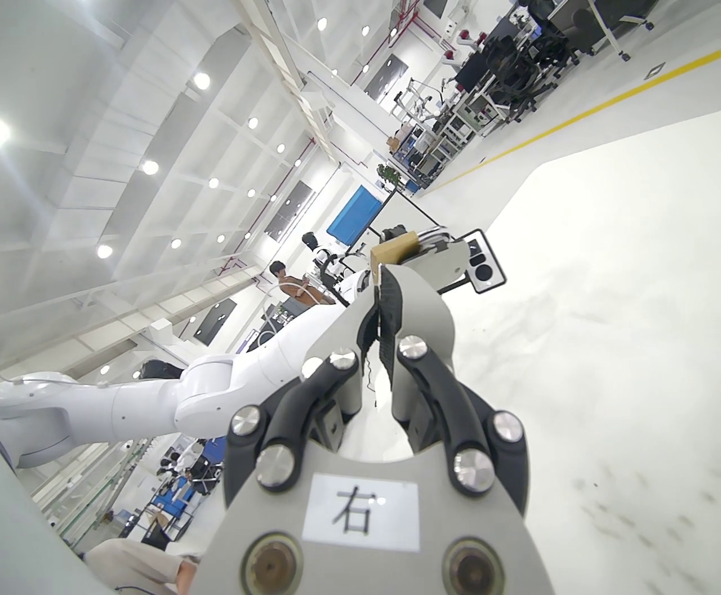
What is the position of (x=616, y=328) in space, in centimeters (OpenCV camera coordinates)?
(22.1, 4.2, 23.4)

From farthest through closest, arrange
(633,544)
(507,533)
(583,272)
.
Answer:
(583,272) → (633,544) → (507,533)

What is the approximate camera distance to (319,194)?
22.688 ft

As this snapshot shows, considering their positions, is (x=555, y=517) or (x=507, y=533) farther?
(x=555, y=517)

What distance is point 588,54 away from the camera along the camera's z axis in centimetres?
317.4

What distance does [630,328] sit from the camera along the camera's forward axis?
0.22 metres

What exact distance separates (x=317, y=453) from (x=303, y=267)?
23.348 feet

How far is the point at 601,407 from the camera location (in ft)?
0.68

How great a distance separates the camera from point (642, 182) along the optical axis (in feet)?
0.98

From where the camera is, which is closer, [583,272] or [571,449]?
[571,449]

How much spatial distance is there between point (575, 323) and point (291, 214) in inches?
284.66

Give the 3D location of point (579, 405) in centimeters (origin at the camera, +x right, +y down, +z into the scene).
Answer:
(17.9, 10.5, 22.3)

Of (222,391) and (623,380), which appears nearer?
(623,380)

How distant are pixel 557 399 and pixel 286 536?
0.907ft

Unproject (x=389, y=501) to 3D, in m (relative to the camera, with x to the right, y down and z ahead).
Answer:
(0.005, 0.047, 0.056)

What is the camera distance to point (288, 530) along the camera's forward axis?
0.168ft

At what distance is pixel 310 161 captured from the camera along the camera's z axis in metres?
7.01

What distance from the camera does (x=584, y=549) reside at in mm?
158

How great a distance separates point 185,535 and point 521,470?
6135 millimetres

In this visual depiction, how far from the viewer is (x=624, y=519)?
15.2 centimetres

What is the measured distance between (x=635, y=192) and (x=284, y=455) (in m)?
0.43

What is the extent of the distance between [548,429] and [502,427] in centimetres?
22.1

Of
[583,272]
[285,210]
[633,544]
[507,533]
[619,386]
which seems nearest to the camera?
[507,533]
